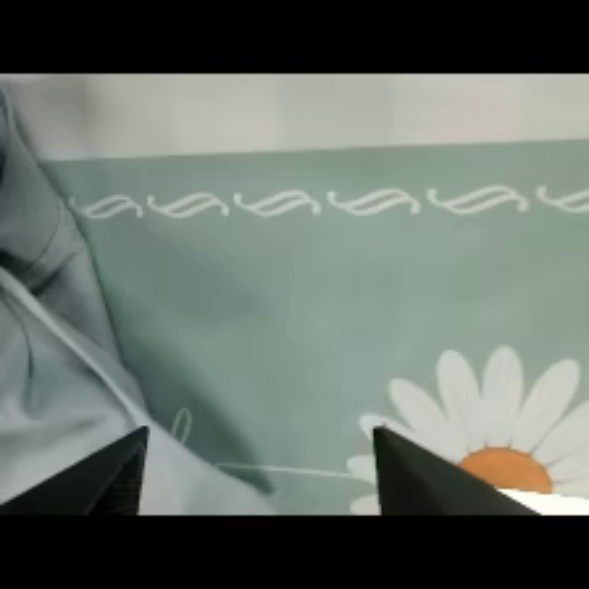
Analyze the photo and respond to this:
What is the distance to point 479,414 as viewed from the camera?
230mm

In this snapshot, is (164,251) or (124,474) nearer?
(124,474)

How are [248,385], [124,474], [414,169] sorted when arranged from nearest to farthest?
[124,474] < [414,169] < [248,385]

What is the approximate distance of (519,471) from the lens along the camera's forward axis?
23.3 cm

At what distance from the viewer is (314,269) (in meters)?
0.228

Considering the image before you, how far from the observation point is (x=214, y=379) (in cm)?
25.5

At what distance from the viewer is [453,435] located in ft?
0.771

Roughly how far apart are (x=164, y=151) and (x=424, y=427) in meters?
0.146

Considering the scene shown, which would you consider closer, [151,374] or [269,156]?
[269,156]

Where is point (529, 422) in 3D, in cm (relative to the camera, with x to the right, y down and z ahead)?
(10.2, 3.5, 22.6)

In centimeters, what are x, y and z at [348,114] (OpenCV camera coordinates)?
(3.2, -7.4, 20.7)

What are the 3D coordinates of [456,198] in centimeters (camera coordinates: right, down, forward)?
(6.9, -4.5, 20.7)

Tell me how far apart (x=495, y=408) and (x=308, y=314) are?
0.079m

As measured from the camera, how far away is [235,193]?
0.226 m

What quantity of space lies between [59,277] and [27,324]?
0.030 meters

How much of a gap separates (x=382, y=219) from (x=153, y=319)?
10.2 centimetres

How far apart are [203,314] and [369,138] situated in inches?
3.66

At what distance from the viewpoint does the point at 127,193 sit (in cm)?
23.7

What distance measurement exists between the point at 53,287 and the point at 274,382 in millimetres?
103

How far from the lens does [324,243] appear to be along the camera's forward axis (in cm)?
22.4

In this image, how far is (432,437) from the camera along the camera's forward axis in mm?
238

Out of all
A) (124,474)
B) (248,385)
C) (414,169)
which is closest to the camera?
(124,474)

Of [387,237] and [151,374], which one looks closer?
[387,237]
